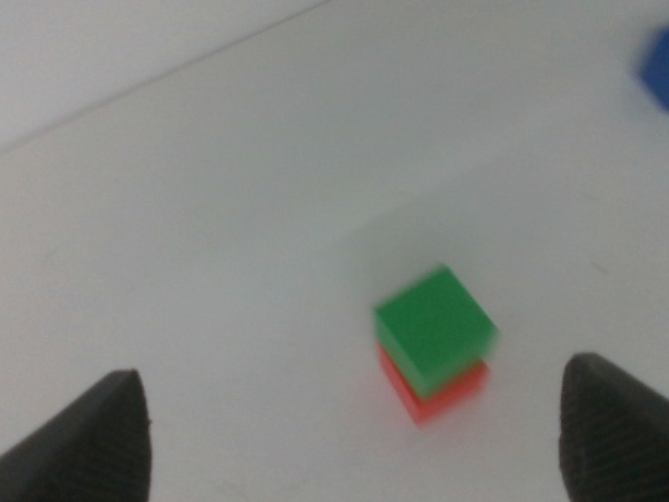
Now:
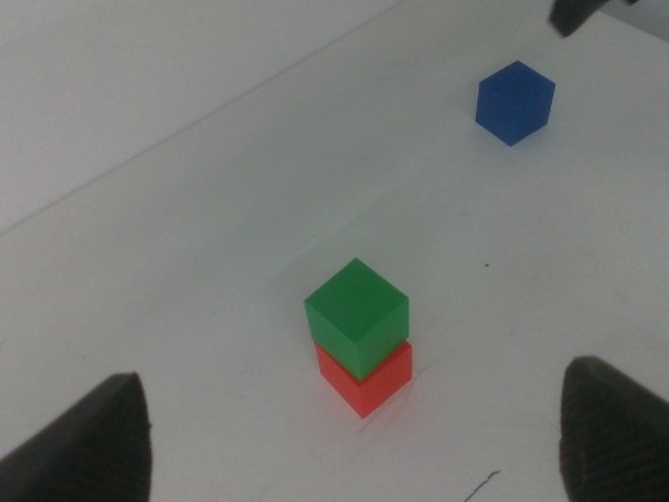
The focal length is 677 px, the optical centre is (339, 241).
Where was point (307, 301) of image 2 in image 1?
[375, 310]
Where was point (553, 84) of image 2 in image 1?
out of view
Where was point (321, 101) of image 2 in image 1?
[448, 7]
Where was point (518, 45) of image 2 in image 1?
out of view
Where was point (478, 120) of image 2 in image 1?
[642, 76]
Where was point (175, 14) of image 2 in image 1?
out of view
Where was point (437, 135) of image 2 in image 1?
[581, 82]
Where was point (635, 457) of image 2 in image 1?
on the gripper
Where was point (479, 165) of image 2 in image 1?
[625, 134]
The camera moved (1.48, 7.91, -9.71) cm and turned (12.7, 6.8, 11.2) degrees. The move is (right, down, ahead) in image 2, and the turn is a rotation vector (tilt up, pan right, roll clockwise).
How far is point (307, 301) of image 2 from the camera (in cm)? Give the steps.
Same point in image 1: (375, 310)
Lens distortion: small
Without the rotation = (375, 310) rotated by (-12.7, -6.8, -11.2) degrees = (323, 466)
Shift in y = 466 - 301 = 165 px
Pixels from centre = 466 - 241 = 225 px
Depth = (focal length · move down - pixels from centre · move ahead) / shift = (677 · 7.91 - 225 · (-9.71)) / 165 = (5355.07 - (-2184.75)) / 165 = 7539.82 / 165 = 45.7 cm
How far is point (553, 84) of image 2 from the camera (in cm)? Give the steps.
Same point in image 1: out of view, so can't triangulate
Depth ≈ 66.0 cm
